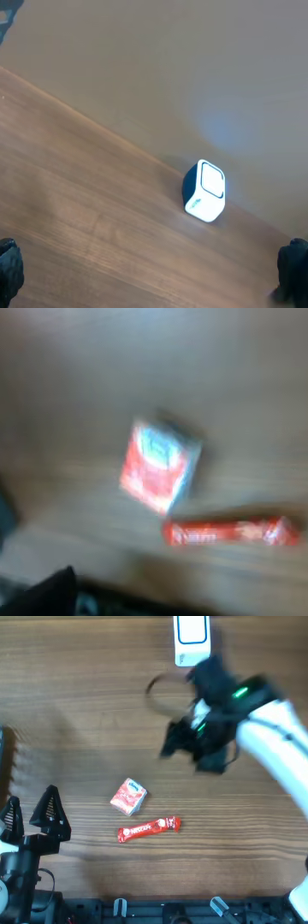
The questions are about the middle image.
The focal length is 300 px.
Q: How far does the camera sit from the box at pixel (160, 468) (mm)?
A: 254mm.
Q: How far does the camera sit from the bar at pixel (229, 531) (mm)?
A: 272mm.
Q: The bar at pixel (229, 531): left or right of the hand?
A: Right.
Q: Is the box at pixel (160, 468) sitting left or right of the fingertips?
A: Left.
